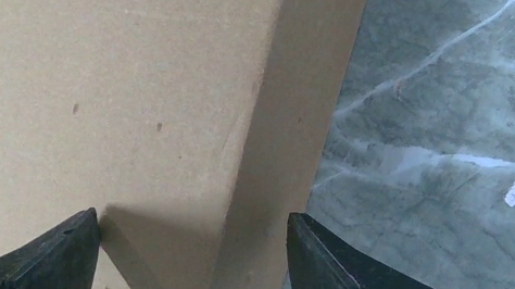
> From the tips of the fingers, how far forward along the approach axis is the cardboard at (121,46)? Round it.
around 3 cm
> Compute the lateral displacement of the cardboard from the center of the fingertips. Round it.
2 cm left
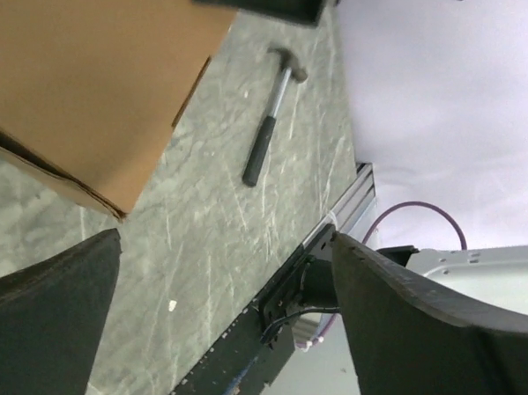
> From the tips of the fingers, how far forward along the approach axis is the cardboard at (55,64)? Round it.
around 8 cm
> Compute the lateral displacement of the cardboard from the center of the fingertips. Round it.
8 cm left
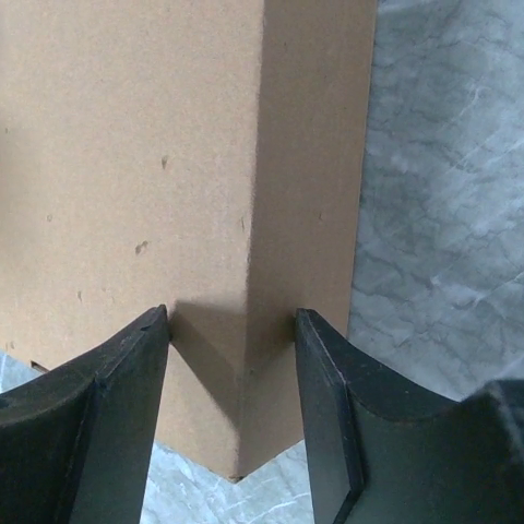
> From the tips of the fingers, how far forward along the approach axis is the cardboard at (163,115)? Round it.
around 4 cm
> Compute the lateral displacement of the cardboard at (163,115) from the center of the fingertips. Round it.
2 cm left
